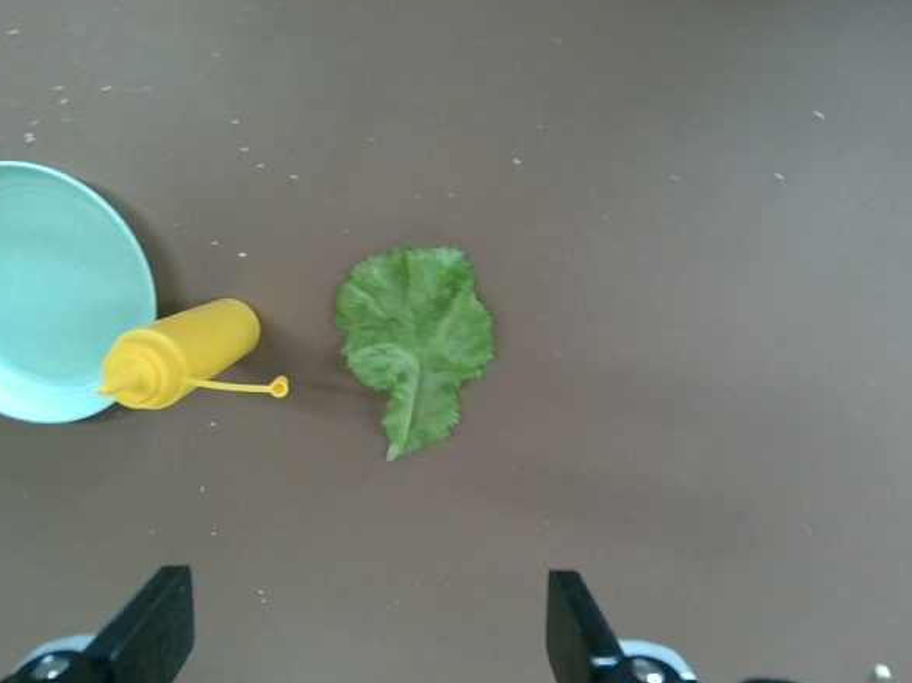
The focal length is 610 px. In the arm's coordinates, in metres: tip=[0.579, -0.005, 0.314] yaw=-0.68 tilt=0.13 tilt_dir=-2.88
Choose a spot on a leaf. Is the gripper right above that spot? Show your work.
Leaf: pixel (413, 321)
Where the gripper would land: (426, 355)
Gap right in the picture ≈ -0.009 m
Gap up in the picture ≈ 0.026 m
Picture right, in the arm's axes = (cos(yaw), sin(yaw)) = (cos(-0.68), sin(-0.68)) = (0.778, -0.629)
Picture up, in the arm's axes = (-sin(yaw), cos(yaw)) = (0.629, 0.778)
Move = gap right × picture right + gap up × picture up = -0.009 × (0.778, -0.629) + 0.026 × (0.629, 0.778) = (0.009, 0.026) m
Goal = tip + move = (0.579, -0.005) + (0.009, 0.026) = (0.588, 0.021) m
Length of the move = √(0.009² + 0.026²) = 0.028 m
Lined up (within 0.02 m)? 0.028 ≥ 0.02, so no
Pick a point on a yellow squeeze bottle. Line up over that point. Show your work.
Yellow squeeze bottle: pixel (158, 361)
Where the gripper would land: (426, 355)
Gap right in the picture ≈ -0.141 m
Gap up in the picture ≈ 0.025 m
Picture right, in the arm's axes = (cos(yaw), sin(yaw)) = (cos(-0.68), sin(-0.68)) = (0.778, -0.629)
Picture up, in the arm's axes = (-sin(yaw), cos(yaw)) = (0.629, 0.778)
Move = gap right × picture right + gap up × picture up = -0.141 × (0.778, -0.629) + 0.025 × (0.629, 0.778) = (-0.094, 0.108) m
Goal = tip + move = (0.579, -0.005) + (-0.094, 0.108) = (0.485, 0.103) m
Length of the move = √((-0.094)² + 0.108²) = 0.143 m
Lined up already (within 0.02 m)? 0.143 ≥ 0.02, so no
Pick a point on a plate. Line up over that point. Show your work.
Plate: pixel (30, 274)
Where the gripper would land: (426, 355)
Gap right in the picture ≈ -0.312 m
Gap up in the picture ≈ 0.064 m
Picture right, in the arm's axes = (cos(yaw), sin(yaw)) = (cos(-0.68), sin(-0.68)) = (0.778, -0.629)
Picture up, in the arm's axes = (-sin(yaw), cos(yaw)) = (0.629, 0.778)
Move = gap right × picture right + gap up × picture up = -0.312 × (0.778, -0.629) + 0.064 × (0.629, 0.778) = (-0.202, 0.246) m
Goal = tip + move = (0.579, -0.005) + (-0.202, 0.246) = (0.377, 0.241) m
Length of the move = √((-0.202)² + 0.246²) = 0.318 m
Lined up already (within 0.02 m)? 0.318 ≥ 0.02, so no
